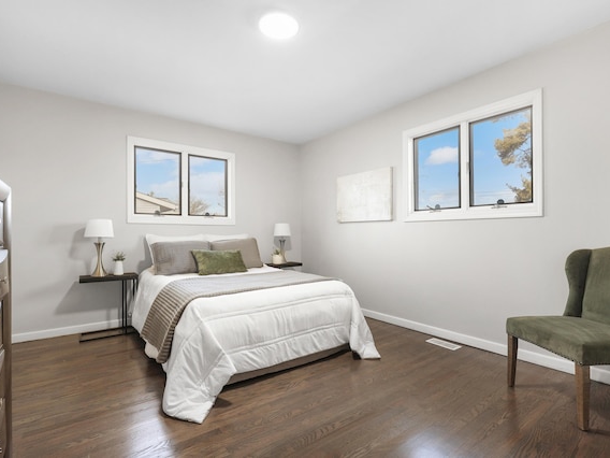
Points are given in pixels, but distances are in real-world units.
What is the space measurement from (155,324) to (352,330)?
5.37 ft

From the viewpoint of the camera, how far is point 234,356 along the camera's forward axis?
7.51 feet

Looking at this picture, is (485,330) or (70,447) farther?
(485,330)

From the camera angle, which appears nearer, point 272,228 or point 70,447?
point 70,447

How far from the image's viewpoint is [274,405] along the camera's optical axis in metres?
2.07

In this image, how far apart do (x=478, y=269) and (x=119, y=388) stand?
3.11m

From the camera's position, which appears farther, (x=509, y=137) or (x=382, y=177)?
(x=382, y=177)

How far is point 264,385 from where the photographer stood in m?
2.35

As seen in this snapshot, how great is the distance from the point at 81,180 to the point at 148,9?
2221 millimetres

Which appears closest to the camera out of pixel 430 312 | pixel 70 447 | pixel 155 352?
pixel 70 447

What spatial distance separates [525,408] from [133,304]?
3856 mm

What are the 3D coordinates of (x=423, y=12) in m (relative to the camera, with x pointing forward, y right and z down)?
(2.20, 0.81, -1.48)

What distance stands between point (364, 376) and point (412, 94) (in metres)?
2.86

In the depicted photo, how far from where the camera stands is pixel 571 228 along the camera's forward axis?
95.7 inches

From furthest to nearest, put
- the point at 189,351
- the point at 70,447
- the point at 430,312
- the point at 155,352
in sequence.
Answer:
the point at 430,312 > the point at 155,352 > the point at 189,351 > the point at 70,447

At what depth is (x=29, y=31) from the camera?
244 centimetres

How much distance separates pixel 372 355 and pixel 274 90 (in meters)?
2.78

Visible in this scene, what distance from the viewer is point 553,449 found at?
62.6 inches

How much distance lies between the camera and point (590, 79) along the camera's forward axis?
7.74ft

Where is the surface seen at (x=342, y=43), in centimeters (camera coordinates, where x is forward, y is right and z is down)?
(256, 30, -147)

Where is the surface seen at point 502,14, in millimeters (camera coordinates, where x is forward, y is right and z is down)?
(2212, 1368, -1486)

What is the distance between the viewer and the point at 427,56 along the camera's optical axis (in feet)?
8.97

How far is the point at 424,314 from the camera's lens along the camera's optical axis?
3.49 meters
